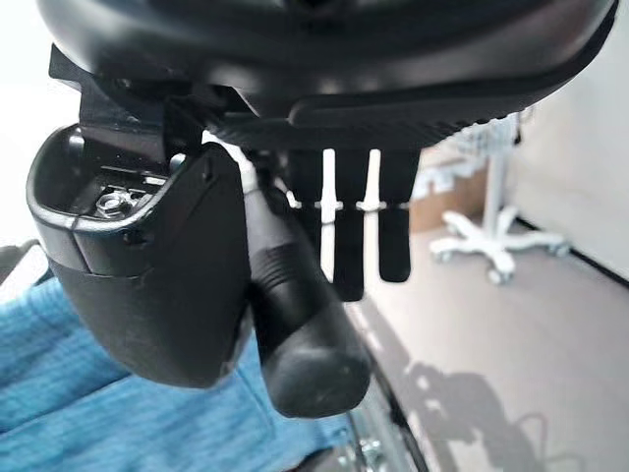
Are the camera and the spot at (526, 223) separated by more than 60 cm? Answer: Yes.
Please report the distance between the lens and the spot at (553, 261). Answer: ~105.5 cm.
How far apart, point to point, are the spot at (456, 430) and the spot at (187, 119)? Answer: ~90.9 cm.
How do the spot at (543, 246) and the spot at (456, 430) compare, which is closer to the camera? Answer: The spot at (456, 430).
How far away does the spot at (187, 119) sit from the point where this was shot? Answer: ~6.3 cm.
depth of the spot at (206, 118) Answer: ~6.9 cm.
